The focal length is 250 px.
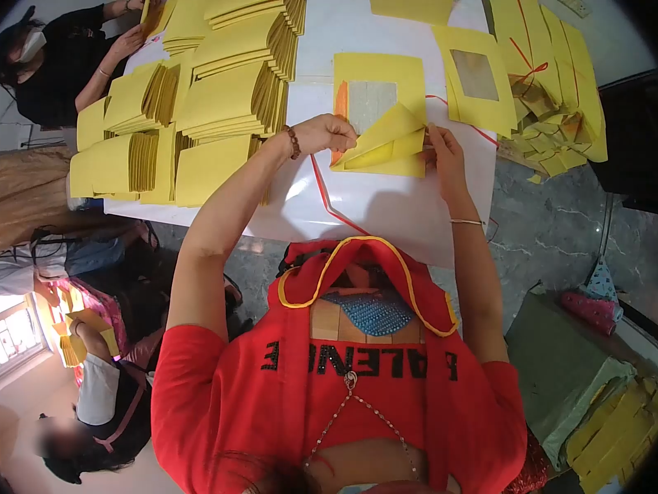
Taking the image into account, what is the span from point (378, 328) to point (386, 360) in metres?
0.031

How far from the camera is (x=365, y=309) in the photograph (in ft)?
0.743

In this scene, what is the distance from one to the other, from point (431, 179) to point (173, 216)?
1.778ft

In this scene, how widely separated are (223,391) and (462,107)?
0.528 metres

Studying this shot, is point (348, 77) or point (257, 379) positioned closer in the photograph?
point (257, 379)

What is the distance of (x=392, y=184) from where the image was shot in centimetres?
43.2

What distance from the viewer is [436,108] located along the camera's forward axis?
1.238 feet

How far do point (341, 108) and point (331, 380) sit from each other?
397 mm

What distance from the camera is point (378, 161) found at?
39.6cm

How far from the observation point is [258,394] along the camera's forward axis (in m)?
0.164

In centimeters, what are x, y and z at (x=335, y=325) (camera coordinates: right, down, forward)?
(0.6, 6.7, 21.2)

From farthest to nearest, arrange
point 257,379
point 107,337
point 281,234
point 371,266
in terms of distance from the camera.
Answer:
point 107,337 > point 281,234 > point 371,266 > point 257,379

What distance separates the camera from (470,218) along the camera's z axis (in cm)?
33.2

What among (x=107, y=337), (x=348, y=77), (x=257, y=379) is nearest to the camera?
(x=257, y=379)

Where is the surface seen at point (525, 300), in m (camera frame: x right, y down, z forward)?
(1.311, 0.345, 1.277)

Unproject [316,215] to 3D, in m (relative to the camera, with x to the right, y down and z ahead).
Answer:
(-0.022, -0.054, 0.440)

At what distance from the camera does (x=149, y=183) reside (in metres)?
0.401

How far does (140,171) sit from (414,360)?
526mm

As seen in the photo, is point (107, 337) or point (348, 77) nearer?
point (348, 77)

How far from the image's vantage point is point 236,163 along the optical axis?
14.79 inches

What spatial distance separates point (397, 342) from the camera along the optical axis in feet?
0.664

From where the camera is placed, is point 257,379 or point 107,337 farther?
point 107,337

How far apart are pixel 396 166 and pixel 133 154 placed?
0.475 m
